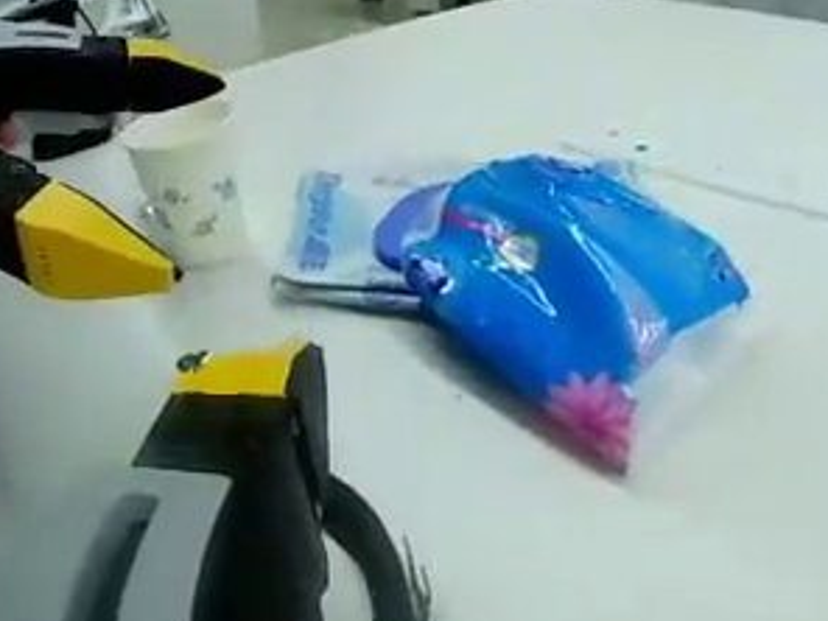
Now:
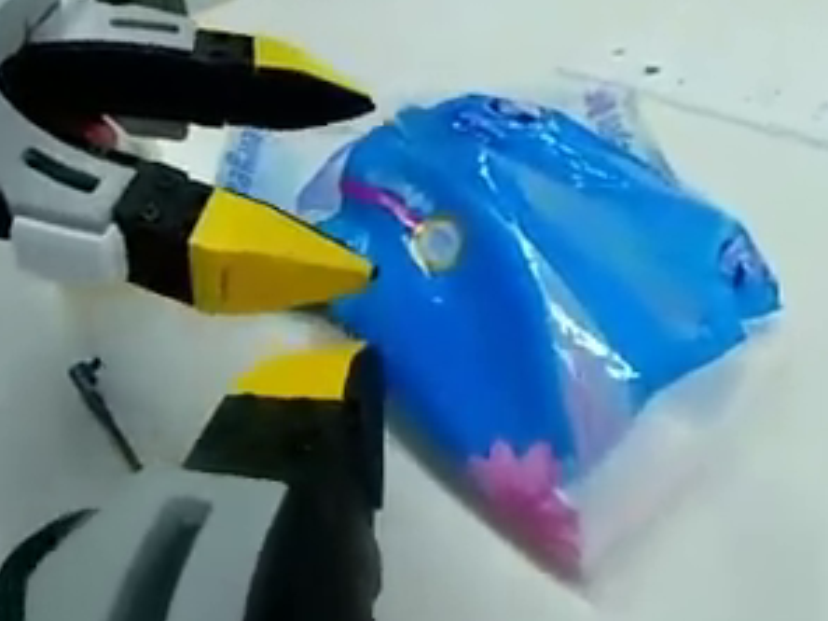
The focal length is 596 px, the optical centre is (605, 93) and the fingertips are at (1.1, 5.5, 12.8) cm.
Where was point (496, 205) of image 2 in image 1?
[567, 225]
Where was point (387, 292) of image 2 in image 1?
[476, 285]
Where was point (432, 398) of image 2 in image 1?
[519, 352]
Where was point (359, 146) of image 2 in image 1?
[455, 188]
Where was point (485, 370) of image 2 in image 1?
[563, 331]
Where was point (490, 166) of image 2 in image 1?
[560, 200]
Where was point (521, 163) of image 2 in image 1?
[581, 199]
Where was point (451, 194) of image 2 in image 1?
[530, 219]
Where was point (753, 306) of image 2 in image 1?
[732, 296]
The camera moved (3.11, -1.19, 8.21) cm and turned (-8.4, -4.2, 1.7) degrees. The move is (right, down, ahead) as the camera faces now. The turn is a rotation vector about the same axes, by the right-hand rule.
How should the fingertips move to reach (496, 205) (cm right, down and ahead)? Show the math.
Same point in image 1: (567, 225)
Lens distortion: small
Corrected for the turn = (567, 225) rotated by (8.4, 4.2, -1.7) degrees = (614, 136)
Disparity in x = 614 - 496 = 118 px
Pixels from centre = 614 - 605 = 9 px
Depth = (focal length · move right - pixels from centre · move ahead) / disparity = (596 · 3.11 - 9 · 8.21) / 118 = (1853.56 - 73.89) / 118 = 1779.67 / 118 = 15.1 cm
Right of the camera = (x - centre x) · depth / focal length = (496 - 605) · 15.1 / 596 = -2.8 cm
Down from the camera = (y - centre y) · depth / focal length = (205 - 93) · 15.1 / 596 = 2.8 cm
From the fingertips = (right, down, depth) - fingertips = (-2.8, 2.8, 15.1) - (1.1, 5.5, 12.8) = (-3.9, -2.7, 2.3) cm
Would closing now pinch that exact spot? no
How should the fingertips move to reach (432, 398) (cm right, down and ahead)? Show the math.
Same point in image 1: (519, 352)
Lens distortion: too large to triangulate
Depth ≈ 13.6 cm
Right of the camera ≈ -4.5 cm
Down from the camera ≈ 8.0 cm
From the fingertips = (right, down, depth) - fingertips = (-4.5, 8.0, 13.6) - (1.1, 5.5, 12.8) = (-5.6, 2.5, 0.8) cm
Would closing now pinch that exact spot? no
